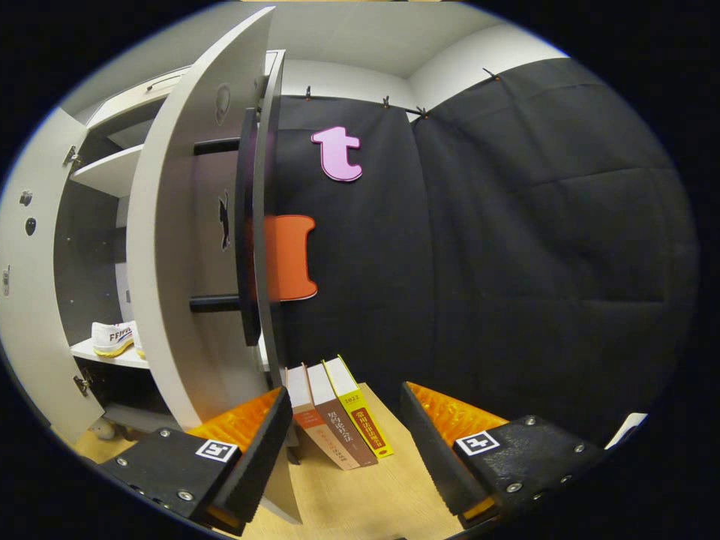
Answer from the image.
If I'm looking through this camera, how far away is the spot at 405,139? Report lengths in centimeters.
80.4 cm.

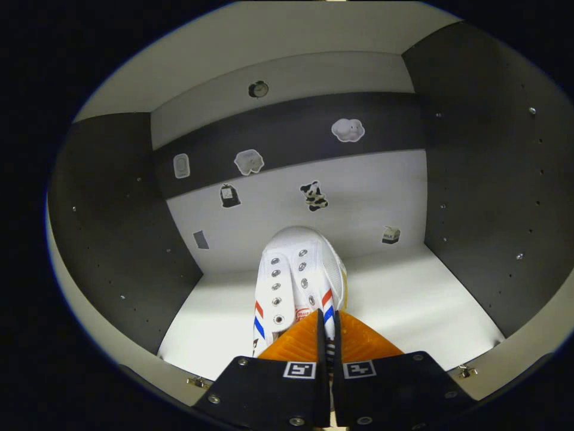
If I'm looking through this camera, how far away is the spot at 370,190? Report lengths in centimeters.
20.8 cm.

